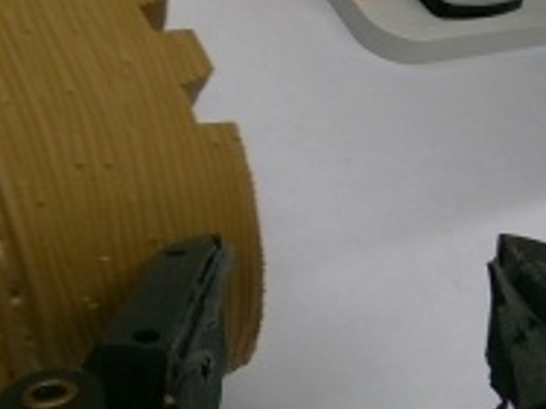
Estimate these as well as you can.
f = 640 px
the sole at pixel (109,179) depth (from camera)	10 centimeters
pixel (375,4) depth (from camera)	27 centimeters
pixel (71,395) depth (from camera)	7 centimeters
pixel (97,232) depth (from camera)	10 centimeters
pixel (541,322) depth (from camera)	8 centimeters
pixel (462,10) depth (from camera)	27 centimeters
